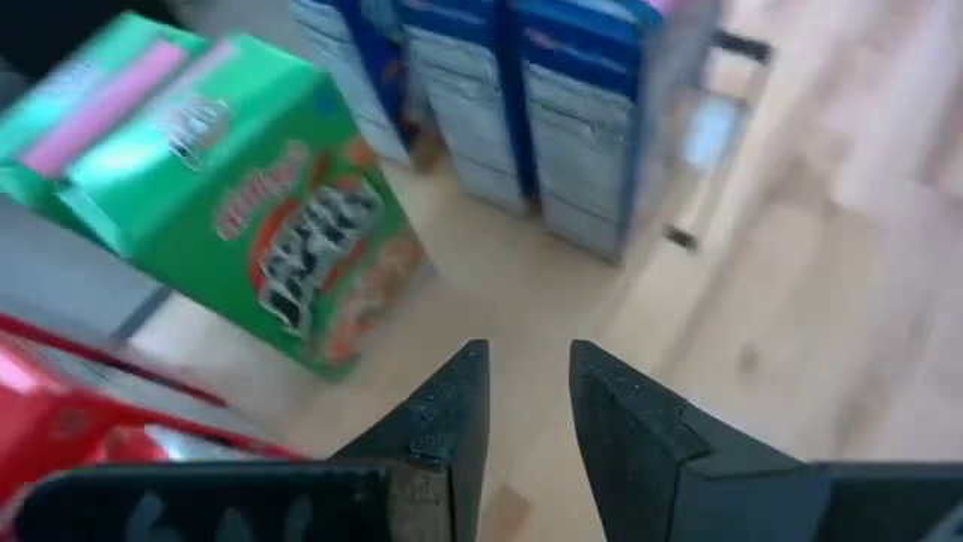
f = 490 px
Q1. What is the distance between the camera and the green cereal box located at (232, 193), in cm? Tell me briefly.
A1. The depth of the green cereal box located at (232, 193) is 13.3 cm.

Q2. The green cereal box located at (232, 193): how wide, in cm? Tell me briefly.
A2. In reality, the green cereal box located at (232, 193) is 7.3 cm wide.

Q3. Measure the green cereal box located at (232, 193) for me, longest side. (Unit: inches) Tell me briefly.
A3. A ruler laid along the green cereal box located at (232, 193) would read about 4.5 in.

